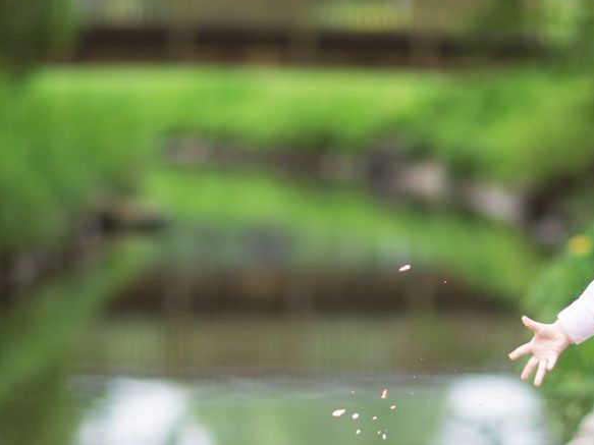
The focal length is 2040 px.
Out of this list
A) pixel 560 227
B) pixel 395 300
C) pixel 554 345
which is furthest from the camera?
pixel 560 227

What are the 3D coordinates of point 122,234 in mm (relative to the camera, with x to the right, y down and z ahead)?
(-2241, 159, 26275)

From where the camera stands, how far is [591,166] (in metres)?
25.7

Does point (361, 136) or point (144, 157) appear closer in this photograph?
point (144, 157)

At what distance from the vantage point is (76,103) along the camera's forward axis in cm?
2831

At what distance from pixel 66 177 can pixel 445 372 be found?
9833mm

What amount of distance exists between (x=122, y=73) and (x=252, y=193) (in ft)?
57.0

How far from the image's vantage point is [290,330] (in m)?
17.5

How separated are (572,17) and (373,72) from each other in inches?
517

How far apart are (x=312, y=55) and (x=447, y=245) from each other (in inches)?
629

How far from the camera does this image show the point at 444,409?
42.8 ft

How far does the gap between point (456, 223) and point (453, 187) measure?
19.1ft

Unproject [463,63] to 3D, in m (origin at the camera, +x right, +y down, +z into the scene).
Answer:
(3.04, -2.91, 37.50)

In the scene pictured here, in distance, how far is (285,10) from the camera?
40197 mm

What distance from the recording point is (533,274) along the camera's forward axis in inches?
799

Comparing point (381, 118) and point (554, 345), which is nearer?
point (554, 345)

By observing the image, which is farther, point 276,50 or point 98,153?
point 276,50

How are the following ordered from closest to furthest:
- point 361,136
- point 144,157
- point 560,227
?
point 560,227, point 144,157, point 361,136

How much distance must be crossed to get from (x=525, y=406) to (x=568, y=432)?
1644 millimetres

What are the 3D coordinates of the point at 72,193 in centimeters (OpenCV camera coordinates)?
(-262, -33, 2393)

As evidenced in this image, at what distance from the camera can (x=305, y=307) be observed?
19.0 m

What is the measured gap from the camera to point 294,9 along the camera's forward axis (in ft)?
132

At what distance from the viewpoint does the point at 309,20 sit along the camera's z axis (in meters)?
40.1
